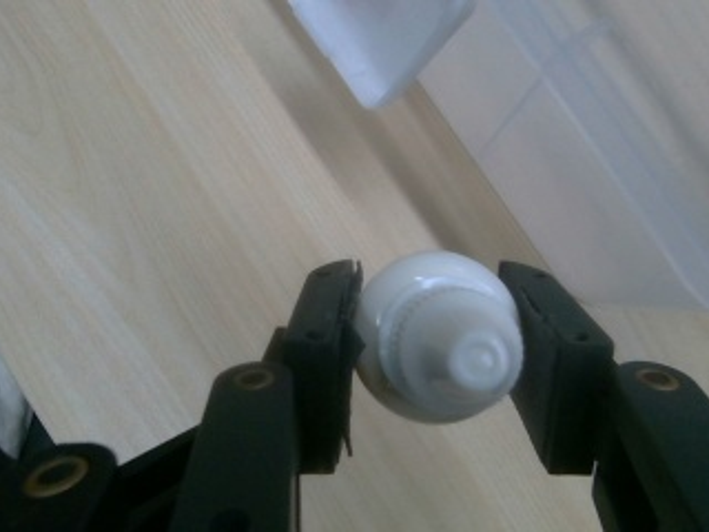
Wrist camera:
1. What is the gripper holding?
The gripper is holding a small white bottle with a cap.
2. How much more remote from the camera is the spot at (656, 176) than the spot at (419, 307) (centimetres)?
13.1
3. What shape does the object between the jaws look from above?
Round
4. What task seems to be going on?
Picking up or moving a bottle
5. Pick the nearer of the small white capped bottle at pixel (437, 346) and the spot at (683, 244).
small white capped bottle at pixel (437, 346)
6. how far is it the small white capped bottle at pixel (437, 346) to the spot at (313, 346)
Answer in centimetres.
1.9
